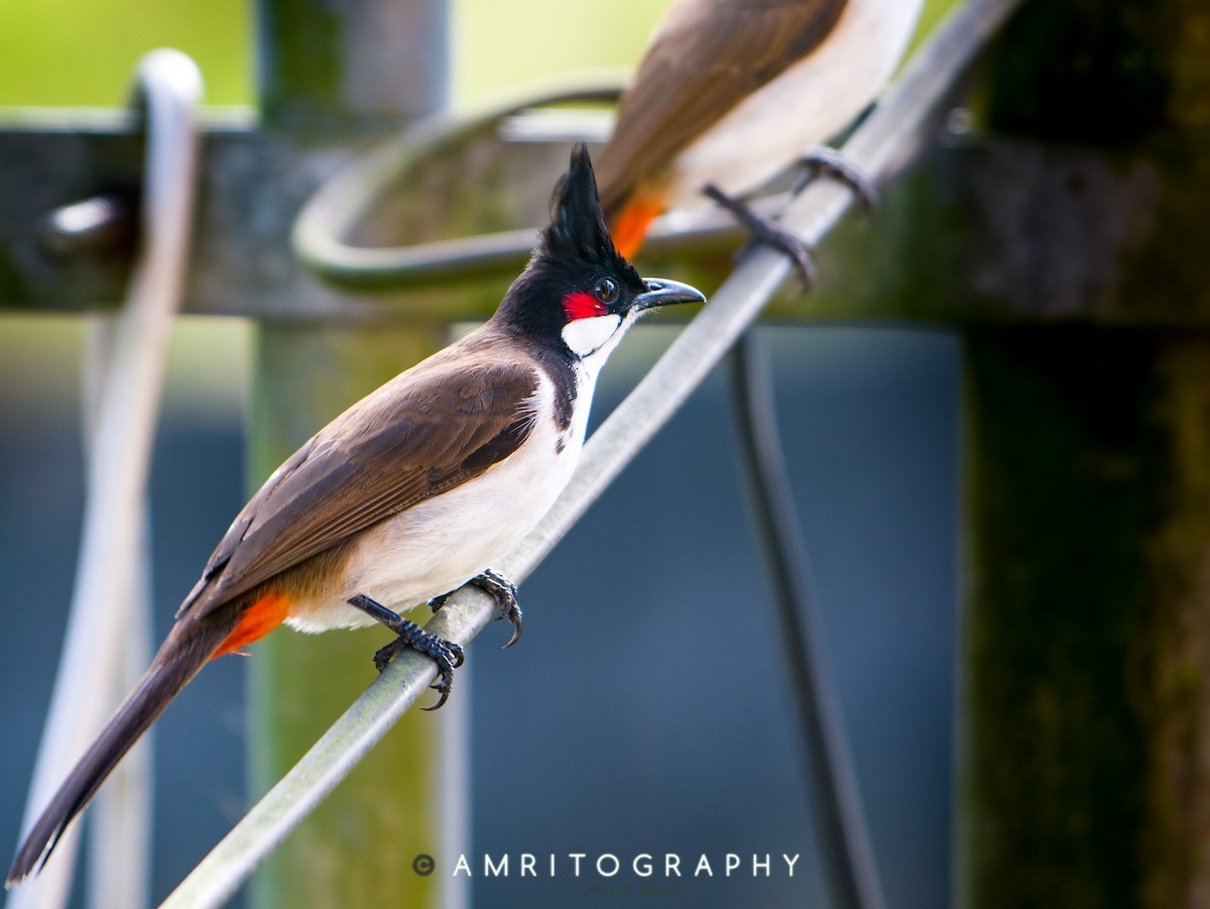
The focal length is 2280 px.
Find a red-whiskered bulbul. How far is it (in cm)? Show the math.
Location: (406, 484)
Edges: (7, 878), (630, 266)
Apparent span = √((630 - 7)² + (878 - 266)²) = 873 px
True span ≈ 19.0 cm
Depth = focal length · true span / apparent span = 2280 · 19.0 / 873 = 49.6 cm
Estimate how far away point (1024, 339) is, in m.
0.624
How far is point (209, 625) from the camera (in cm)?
45.8
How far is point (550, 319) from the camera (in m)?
0.507
